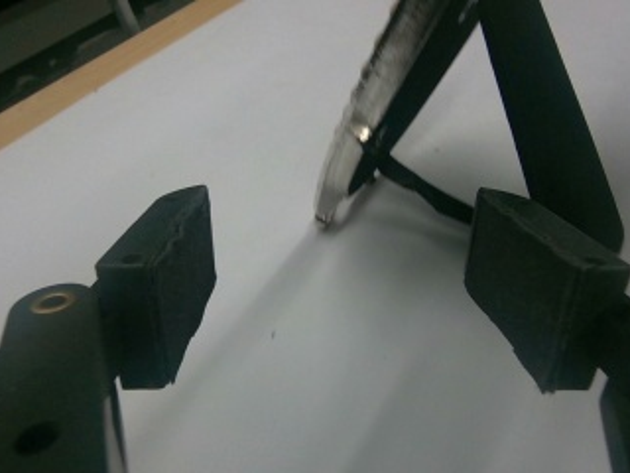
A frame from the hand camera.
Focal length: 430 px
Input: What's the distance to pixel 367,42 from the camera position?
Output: It's roughly 342 mm from the lens.
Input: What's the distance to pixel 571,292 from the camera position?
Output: It's roughly 74 mm from the lens.
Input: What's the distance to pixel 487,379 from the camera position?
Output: It's roughly 160 mm from the lens.
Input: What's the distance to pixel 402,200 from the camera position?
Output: It's roughly 225 mm from the lens.
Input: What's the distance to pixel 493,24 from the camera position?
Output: It's roughly 126 mm from the lens.
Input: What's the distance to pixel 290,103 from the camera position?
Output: It's roughly 296 mm from the lens.
